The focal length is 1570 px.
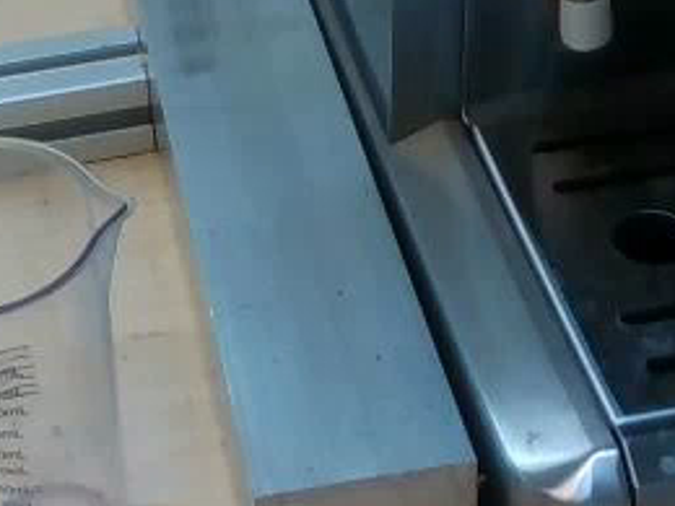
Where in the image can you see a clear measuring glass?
(3, 369)

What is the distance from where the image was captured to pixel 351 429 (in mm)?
358

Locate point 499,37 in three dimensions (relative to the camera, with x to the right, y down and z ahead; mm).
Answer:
(41, -55, 417)

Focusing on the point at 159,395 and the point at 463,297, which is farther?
the point at 159,395

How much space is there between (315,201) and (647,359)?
9.9cm

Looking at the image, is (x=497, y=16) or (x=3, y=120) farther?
(x=3, y=120)

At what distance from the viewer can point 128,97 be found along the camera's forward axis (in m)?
0.492

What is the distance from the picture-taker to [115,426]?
1.179ft

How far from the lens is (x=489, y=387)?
14.36 inches

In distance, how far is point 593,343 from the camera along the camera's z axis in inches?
14.51

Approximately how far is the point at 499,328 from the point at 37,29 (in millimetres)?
253

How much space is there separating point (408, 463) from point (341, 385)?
28 millimetres

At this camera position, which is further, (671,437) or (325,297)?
(325,297)

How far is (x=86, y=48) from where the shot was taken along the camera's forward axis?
50.6cm

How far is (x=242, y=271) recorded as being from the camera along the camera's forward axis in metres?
0.397

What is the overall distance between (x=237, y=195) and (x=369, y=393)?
7.8 cm

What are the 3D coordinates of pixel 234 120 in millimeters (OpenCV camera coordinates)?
(-29, -37, 441)

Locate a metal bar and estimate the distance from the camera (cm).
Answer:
(281, 214), 41.2 cm

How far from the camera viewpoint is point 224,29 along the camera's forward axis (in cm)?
47.1
